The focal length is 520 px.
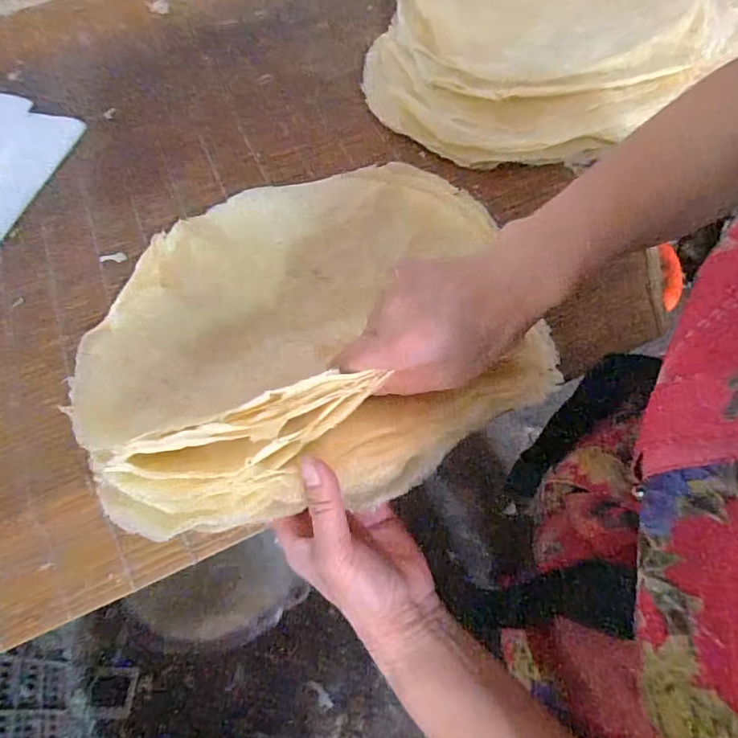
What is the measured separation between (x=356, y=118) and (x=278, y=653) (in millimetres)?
992

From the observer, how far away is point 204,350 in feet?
1.48

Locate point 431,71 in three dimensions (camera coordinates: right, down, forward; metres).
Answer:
(0.076, -0.363, 0.638)

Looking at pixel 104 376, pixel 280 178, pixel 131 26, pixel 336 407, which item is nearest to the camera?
pixel 336 407

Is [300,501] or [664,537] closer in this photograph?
[664,537]

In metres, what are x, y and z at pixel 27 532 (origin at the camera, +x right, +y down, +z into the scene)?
(-0.272, 0.131, 0.418)

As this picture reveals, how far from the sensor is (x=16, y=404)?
466 millimetres

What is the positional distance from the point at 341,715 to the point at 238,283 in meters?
0.89

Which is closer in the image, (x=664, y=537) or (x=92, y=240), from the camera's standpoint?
(x=664, y=537)

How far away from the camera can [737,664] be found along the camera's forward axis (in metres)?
0.16

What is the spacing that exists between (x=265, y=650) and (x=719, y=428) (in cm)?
109.7

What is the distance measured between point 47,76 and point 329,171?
0.47 m

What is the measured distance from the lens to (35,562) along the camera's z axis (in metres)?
0.42

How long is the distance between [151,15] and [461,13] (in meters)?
0.49

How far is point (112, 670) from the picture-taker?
103.1cm

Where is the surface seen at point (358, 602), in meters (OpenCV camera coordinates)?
(-0.006, 0.125, 0.281)

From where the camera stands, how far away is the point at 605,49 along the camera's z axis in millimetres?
614

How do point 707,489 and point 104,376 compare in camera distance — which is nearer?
point 707,489

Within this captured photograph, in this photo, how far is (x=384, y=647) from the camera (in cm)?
28.1

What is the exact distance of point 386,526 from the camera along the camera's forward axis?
13.44 inches

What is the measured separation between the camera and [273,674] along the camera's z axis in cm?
103.6

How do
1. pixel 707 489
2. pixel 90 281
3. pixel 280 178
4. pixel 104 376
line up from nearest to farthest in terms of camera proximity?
pixel 707 489 < pixel 104 376 < pixel 90 281 < pixel 280 178

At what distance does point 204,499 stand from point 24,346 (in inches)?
12.25
